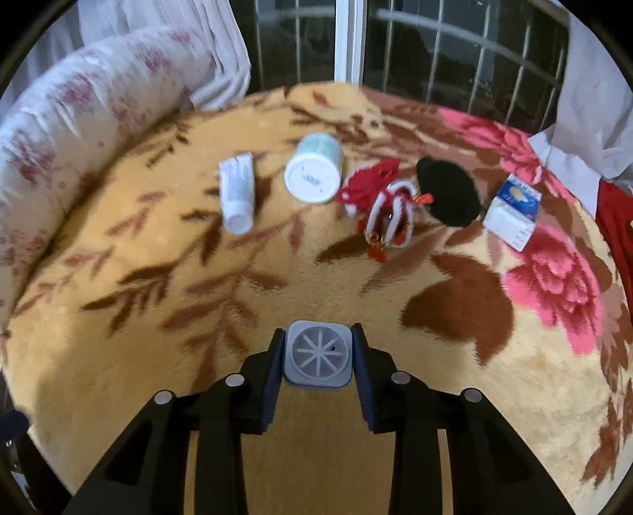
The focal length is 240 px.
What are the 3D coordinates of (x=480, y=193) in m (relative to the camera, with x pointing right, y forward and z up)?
(0.189, 0.227, 0.095)

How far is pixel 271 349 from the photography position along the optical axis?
99 mm

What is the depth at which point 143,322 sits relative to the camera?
0.138 meters

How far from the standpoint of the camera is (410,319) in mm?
152

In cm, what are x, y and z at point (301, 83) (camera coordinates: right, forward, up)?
(-4.4, 47.4, 48.4)

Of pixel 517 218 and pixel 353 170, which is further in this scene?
pixel 353 170

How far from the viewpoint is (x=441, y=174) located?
0.172 metres

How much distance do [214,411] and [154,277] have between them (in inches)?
5.73

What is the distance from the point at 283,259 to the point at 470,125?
1.432ft

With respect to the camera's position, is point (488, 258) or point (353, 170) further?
point (353, 170)

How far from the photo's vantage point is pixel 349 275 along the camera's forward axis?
0.552 feet

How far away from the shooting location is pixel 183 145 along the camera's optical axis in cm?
28.7

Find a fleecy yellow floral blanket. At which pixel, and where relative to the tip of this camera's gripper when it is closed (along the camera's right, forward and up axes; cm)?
(119, 357), offset (-13.5, -1.4, -1.8)

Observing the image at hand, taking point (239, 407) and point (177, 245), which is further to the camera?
point (177, 245)

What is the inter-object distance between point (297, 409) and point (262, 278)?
9.0 cm

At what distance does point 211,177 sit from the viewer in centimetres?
22.6

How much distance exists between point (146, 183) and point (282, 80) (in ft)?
1.562

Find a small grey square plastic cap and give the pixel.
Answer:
(319, 355)

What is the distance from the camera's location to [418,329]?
0.148 meters
